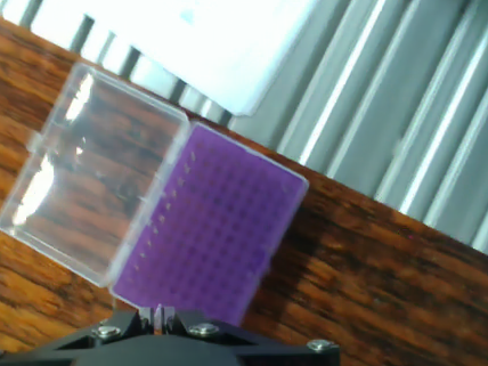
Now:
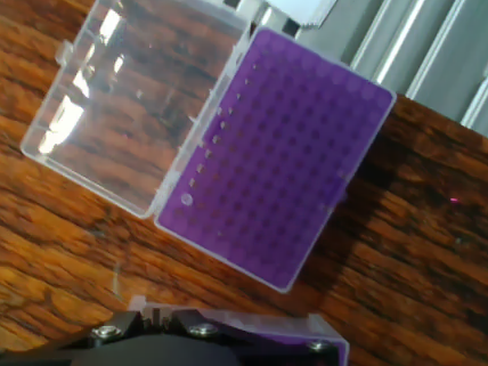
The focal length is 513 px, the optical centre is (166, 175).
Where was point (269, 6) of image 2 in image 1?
[208, 98]
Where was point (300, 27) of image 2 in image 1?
[234, 116]
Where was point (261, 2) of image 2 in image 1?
[201, 95]
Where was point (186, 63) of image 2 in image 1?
[140, 148]
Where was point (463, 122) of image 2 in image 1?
[376, 197]
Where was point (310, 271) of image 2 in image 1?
[249, 327]
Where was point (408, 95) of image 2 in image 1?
[329, 172]
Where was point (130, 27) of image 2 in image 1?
[91, 116]
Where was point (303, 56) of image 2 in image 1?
[231, 149]
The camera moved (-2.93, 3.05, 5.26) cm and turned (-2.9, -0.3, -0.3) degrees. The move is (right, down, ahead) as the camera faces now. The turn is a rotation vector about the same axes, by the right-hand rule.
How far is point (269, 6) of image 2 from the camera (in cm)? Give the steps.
In image 1: (208, 98)
Lens distortion: small
With the camera's turn undone = (208, 98) rotated by (2.9, 0.3, 0.3) degrees = (212, 71)
Parallax in y = 71 - 6 = 65 px
Pixels from centre = 71 - 175 = -104 px
Depth = (focal length * move down - pixels from centre * move ahead) / parallax = (513 * 3.05 - (-104) * 5.26) / 65 = (1564.65 - (-547.04)) / 65 = 2111.69 / 65 = 32.5 cm
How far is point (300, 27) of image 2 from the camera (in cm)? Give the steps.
In image 1: (234, 116)
Lens distortion: small
With the camera's turn undone = (234, 116) rotated by (2.9, 0.3, 0.3) degrees = (238, 90)
Parallax in y = 90 - 27 = 63 px
Pixels from centre = 90 - 175 = -85 px
Depth = (focal length * move down - pixels from centre * move ahead) / parallax = (513 * 3.05 - (-85) * 5.26) / 63 = (1564.65 - (-447.1)) / 63 = 2011.75 / 63 = 31.9 cm
